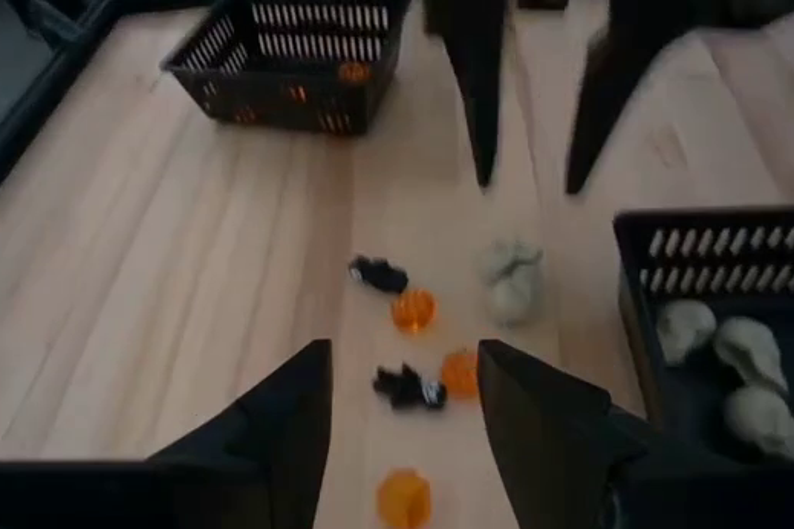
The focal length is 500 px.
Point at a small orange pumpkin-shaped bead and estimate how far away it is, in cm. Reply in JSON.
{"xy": [401, 496], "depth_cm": 19.9}
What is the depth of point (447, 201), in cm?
30.6
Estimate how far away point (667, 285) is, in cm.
23.8
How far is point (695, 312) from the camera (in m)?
0.222
